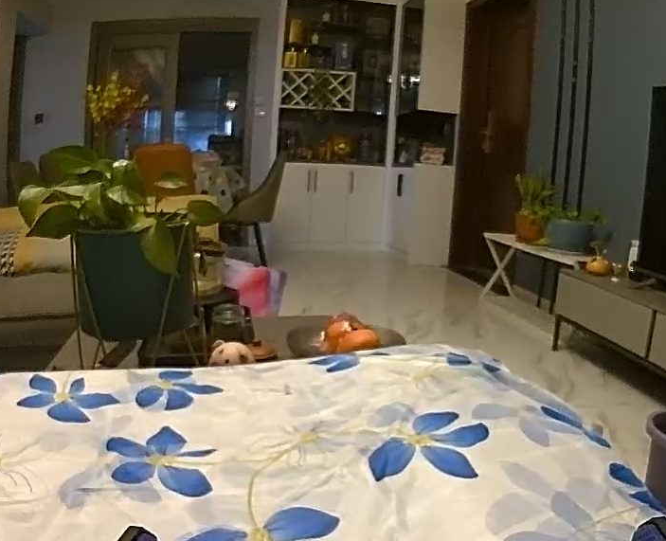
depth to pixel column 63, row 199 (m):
0.67
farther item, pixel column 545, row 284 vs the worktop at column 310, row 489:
pixel column 545, row 284
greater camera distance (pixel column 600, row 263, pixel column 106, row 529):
pixel column 600, row 263
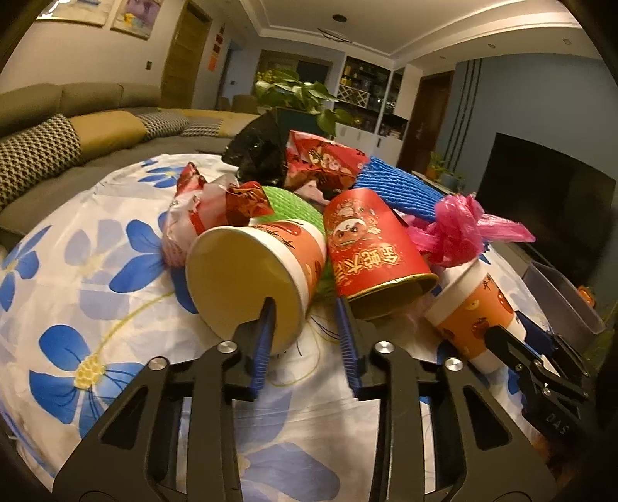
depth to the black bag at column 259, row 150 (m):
0.28
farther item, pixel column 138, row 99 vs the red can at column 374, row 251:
pixel column 138, row 99
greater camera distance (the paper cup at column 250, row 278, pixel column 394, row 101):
pixel column 394, row 101
